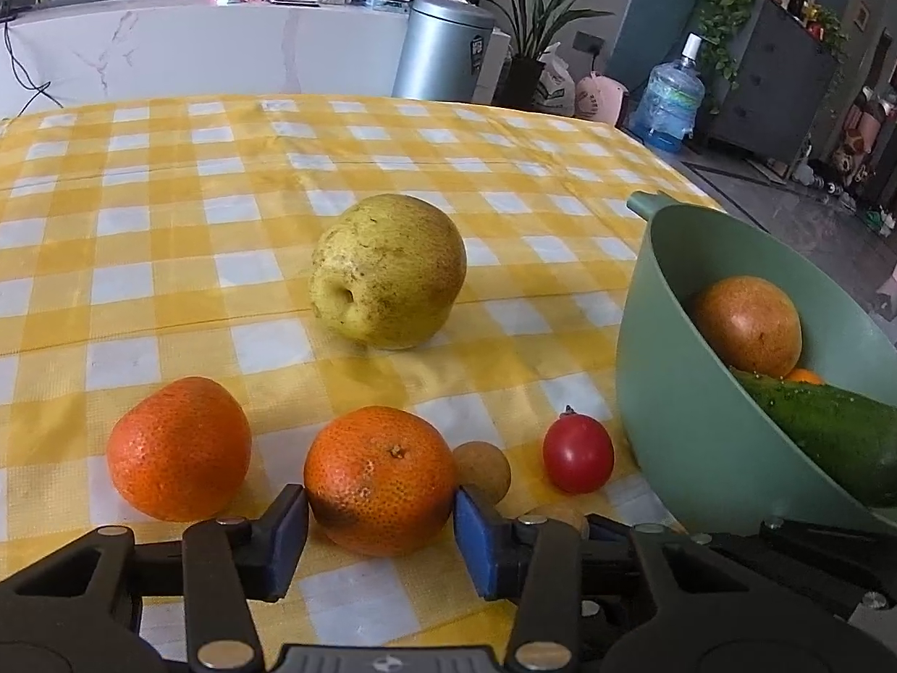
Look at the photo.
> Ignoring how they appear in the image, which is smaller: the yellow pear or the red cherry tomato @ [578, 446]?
The red cherry tomato.
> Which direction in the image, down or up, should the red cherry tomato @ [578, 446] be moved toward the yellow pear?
Up.
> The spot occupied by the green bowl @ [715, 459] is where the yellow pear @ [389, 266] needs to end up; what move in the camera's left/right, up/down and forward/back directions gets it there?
Right 10.5 cm, down 6.6 cm, back 4.0 cm.
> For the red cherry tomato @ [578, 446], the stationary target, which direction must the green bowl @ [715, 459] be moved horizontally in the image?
Left.
